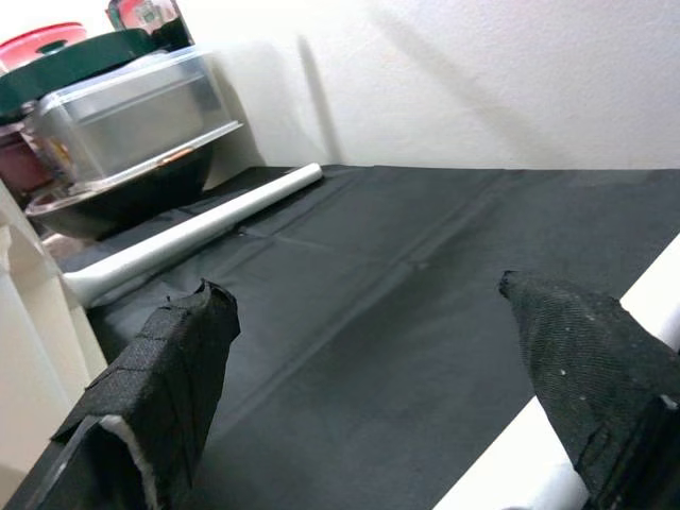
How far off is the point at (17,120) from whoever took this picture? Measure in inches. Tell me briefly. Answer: About 28.2 inches from the camera.
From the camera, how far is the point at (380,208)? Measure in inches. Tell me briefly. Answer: Looks like 20.5 inches.
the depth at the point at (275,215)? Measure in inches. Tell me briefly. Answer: 24.6 inches or so.
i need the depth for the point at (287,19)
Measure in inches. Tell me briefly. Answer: 24.8 inches, roughly.
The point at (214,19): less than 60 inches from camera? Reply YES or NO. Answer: YES
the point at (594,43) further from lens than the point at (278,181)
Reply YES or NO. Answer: NO
